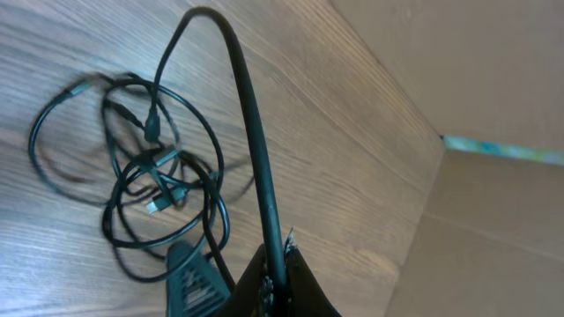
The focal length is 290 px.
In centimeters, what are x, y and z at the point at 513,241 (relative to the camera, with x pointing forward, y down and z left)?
(67.4, 19.8, -54.8)

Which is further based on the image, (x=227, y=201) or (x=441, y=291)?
(x=441, y=291)

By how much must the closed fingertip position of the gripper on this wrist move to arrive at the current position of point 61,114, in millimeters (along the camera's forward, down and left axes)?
(195, -80, 227)

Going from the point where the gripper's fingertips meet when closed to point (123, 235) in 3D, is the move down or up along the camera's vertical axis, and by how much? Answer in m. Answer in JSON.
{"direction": "down", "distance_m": 0.061}

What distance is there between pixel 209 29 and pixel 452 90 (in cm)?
49.9

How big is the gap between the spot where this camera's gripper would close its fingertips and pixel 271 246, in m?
0.008

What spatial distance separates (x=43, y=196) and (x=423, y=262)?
847mm

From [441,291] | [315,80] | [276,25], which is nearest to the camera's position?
[276,25]

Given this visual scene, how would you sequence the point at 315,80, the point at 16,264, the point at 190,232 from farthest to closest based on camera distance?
the point at 315,80, the point at 190,232, the point at 16,264

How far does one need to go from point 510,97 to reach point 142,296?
2.308 feet

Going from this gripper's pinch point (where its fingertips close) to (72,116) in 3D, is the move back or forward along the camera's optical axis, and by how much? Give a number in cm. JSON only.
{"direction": "forward", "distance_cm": 20.1}

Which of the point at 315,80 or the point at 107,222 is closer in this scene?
the point at 107,222

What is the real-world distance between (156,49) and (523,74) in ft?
1.846

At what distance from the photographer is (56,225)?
12.02 inches

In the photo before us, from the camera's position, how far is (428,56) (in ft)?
1.711

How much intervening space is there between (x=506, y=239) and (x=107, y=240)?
2.722ft

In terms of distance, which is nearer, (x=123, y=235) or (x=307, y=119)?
(x=123, y=235)

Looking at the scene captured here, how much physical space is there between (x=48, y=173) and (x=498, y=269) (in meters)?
0.881

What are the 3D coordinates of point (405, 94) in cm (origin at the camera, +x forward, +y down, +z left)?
(67.8, -15.2, -29.2)

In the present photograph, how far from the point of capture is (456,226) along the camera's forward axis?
76.8cm

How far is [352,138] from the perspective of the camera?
585mm

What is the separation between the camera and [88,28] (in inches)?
11.50

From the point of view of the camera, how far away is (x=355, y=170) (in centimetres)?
60.7

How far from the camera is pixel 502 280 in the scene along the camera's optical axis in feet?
2.169

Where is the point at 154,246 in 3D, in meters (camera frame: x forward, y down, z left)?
(0.374, 0.115, 0.169)

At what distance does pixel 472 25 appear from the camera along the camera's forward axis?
0.417 m

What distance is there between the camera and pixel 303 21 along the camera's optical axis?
1.504 ft
